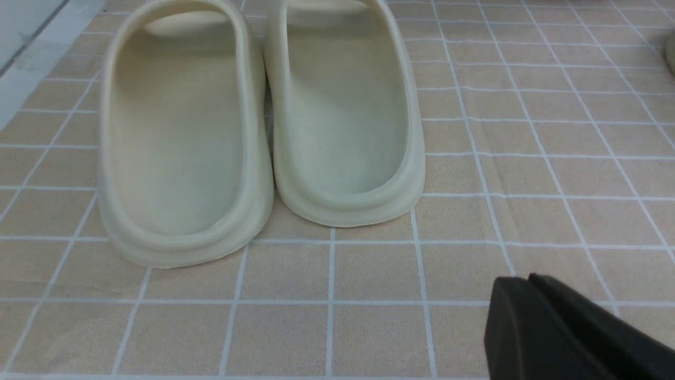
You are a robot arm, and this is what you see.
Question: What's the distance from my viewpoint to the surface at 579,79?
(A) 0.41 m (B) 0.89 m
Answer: A

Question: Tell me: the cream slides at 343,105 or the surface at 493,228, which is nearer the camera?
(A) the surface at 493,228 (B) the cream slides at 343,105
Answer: A

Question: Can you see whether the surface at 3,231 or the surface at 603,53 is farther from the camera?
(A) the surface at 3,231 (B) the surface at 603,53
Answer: B

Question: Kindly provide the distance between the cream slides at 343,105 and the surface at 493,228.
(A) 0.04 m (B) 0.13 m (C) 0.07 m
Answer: B

